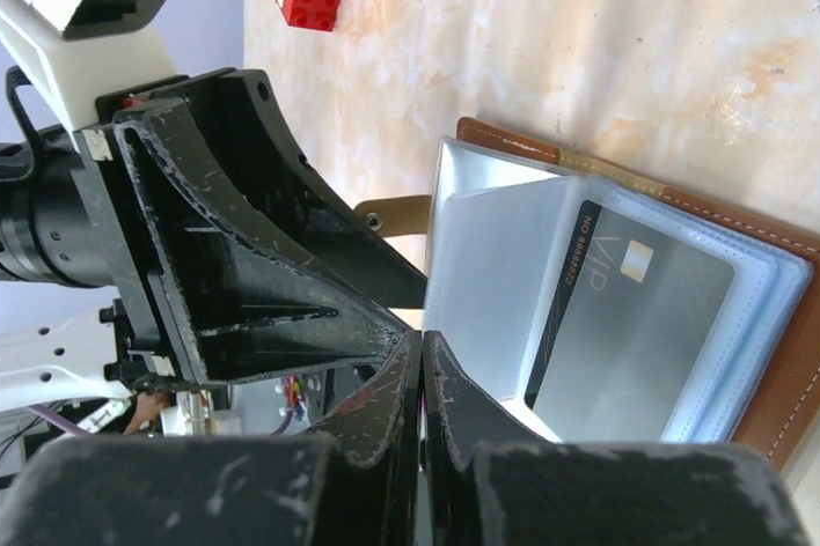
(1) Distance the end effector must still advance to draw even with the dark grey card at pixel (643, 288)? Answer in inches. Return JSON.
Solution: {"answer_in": 0.5}
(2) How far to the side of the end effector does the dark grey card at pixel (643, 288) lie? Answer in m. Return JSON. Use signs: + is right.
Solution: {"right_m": 0.066}
